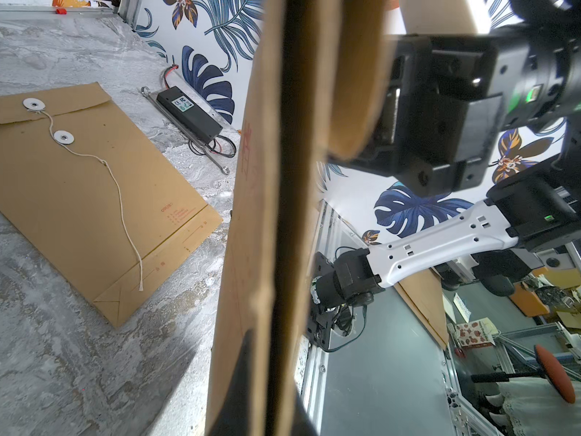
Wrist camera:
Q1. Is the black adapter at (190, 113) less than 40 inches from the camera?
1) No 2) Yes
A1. 2

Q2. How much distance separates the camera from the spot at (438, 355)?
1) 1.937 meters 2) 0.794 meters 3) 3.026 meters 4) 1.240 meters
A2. 2

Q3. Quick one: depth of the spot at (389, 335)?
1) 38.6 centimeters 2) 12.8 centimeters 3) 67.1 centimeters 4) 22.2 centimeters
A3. 3

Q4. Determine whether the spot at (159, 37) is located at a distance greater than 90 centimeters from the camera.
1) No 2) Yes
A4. 1

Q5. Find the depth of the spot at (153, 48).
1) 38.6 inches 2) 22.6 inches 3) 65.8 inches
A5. 2

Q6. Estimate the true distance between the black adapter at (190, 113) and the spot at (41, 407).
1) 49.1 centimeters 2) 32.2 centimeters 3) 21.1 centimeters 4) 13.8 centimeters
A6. 1

